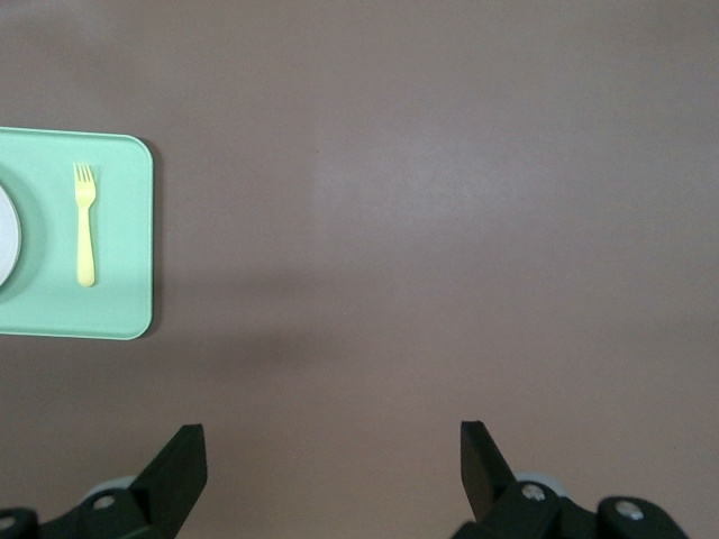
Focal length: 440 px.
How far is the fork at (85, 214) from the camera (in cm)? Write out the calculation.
Real size ~ 15.9 cm
Opposite edges: (85, 164), (85, 286)
Size in the image = 286 - 164 = 122 px
Depth = focal length * real size / size in the image = 440 * 15.9 / 122 = 57.3 cm
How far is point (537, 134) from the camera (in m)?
0.56
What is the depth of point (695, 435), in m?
0.61
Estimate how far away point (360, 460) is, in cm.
60.6
